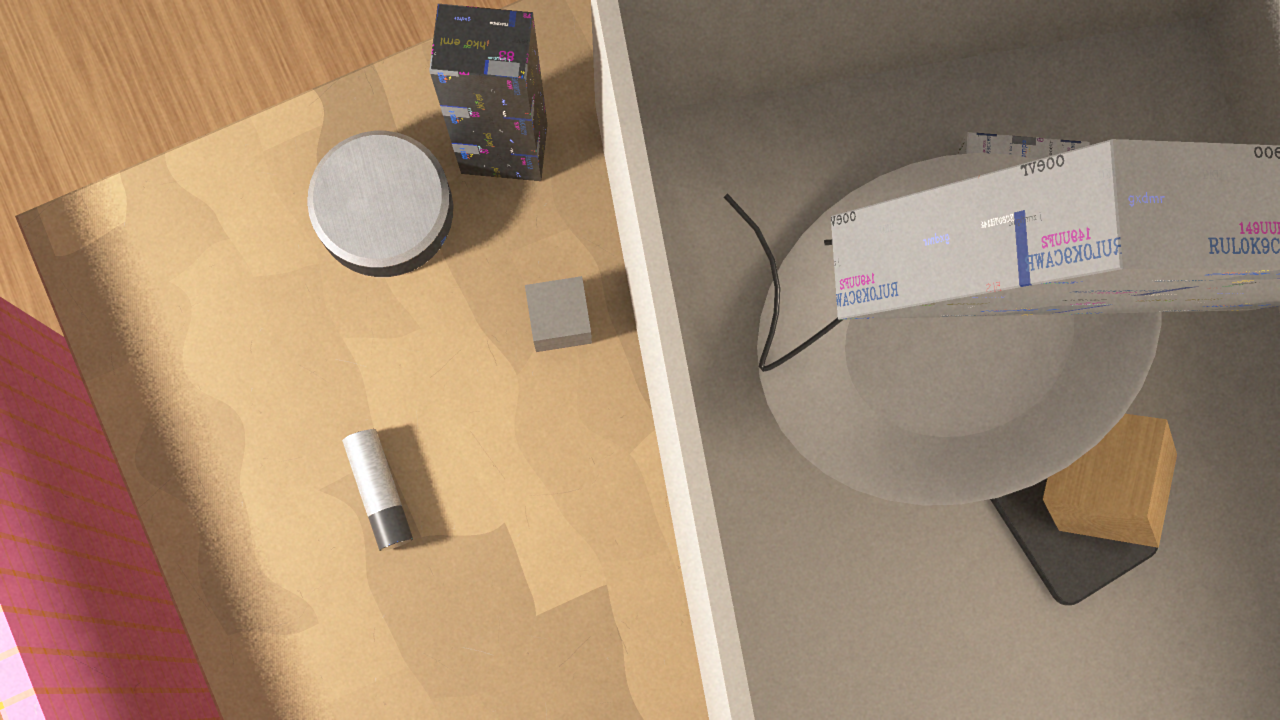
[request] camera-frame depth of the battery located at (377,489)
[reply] About 102.2 centimeters.
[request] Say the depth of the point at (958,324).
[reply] About 101.3 centimeters.
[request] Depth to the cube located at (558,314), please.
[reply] About 102.9 centimeters.
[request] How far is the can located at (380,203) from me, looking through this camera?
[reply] About 104.0 centimeters.
